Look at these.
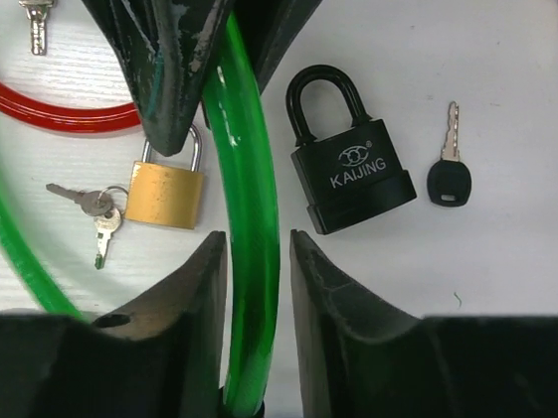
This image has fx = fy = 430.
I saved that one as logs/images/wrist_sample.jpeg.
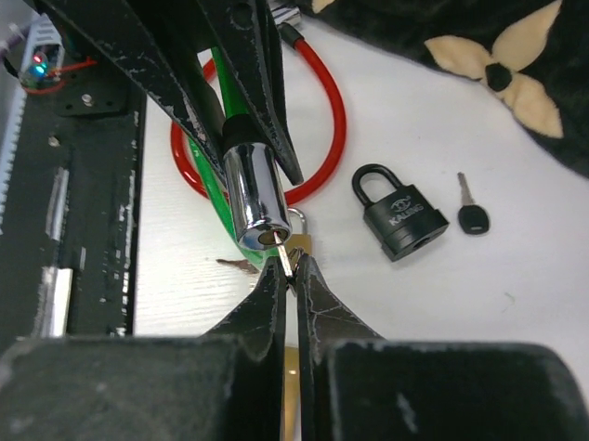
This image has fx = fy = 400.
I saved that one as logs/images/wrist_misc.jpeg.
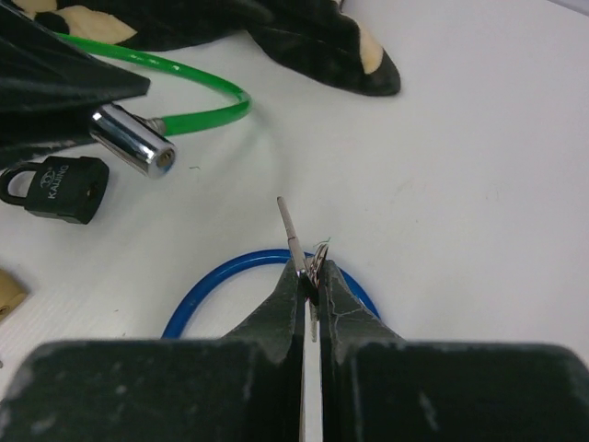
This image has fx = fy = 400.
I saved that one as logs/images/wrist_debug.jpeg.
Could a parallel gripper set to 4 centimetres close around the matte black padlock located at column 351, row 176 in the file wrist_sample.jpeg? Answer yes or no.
no
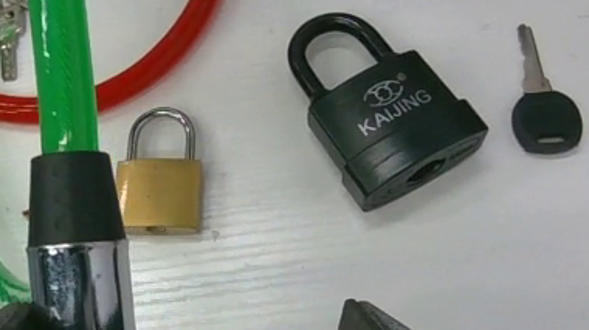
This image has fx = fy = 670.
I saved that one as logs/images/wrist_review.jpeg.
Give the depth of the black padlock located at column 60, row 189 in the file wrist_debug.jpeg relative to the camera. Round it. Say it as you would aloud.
thirty-two centimetres
